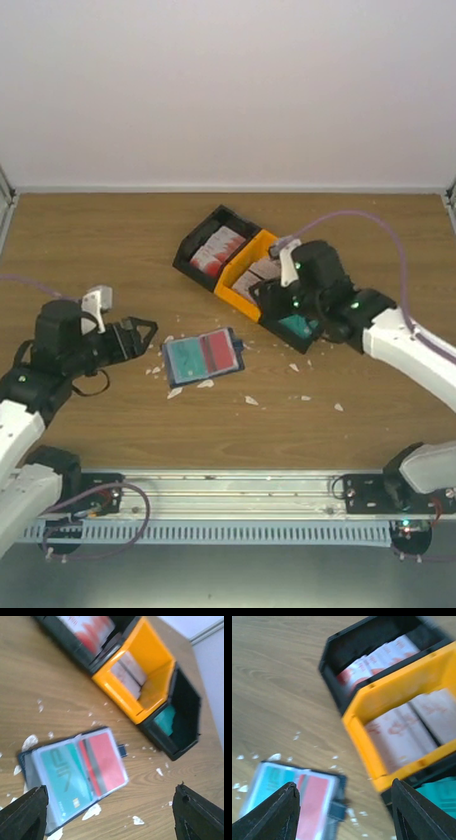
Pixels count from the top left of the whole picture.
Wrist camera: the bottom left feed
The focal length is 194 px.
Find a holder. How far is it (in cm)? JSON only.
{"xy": [74, 775], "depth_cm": 25.7}
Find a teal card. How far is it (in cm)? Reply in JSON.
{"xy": [57, 777], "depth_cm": 24.0}
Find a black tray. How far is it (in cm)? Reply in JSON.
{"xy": [187, 702], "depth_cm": 46.1}
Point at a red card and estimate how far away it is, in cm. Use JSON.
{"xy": [106, 761], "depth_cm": 29.7}
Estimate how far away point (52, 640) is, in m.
0.312
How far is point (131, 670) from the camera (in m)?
0.413
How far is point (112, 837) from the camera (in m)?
0.285
